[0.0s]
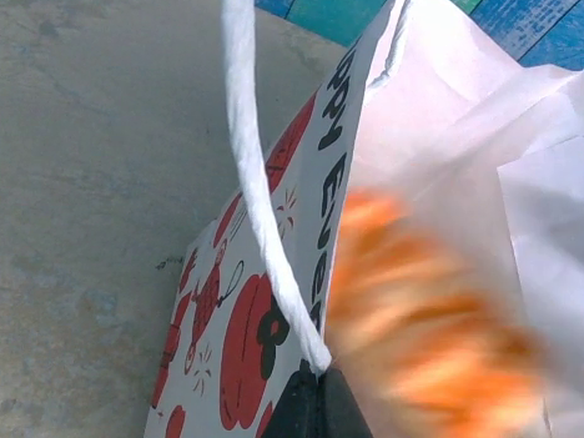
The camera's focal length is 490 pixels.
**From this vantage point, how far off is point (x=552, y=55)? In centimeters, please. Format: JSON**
{"estimate_cm": 59.3}

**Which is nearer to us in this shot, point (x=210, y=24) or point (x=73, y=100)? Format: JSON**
{"estimate": "point (x=73, y=100)"}

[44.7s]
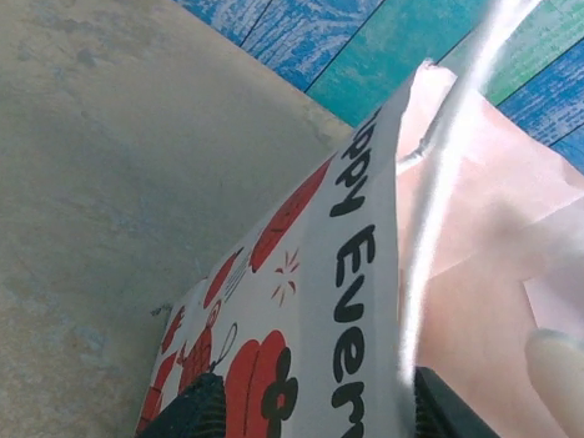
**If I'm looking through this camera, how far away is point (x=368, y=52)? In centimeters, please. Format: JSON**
{"estimate_cm": 56.3}

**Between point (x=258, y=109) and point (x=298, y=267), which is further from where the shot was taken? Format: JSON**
{"estimate": "point (x=258, y=109)"}

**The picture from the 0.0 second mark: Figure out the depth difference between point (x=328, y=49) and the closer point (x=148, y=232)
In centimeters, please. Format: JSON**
{"estimate_cm": 19.7}

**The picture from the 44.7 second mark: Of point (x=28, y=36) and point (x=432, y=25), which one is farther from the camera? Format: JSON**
{"estimate": "point (x=432, y=25)"}

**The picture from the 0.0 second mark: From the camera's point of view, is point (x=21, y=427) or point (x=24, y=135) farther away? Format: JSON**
{"estimate": "point (x=24, y=135)"}

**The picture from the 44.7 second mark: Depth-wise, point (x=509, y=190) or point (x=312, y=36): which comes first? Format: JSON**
{"estimate": "point (x=509, y=190)"}

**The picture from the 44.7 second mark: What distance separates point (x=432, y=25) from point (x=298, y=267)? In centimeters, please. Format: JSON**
{"estimate_cm": 46.0}

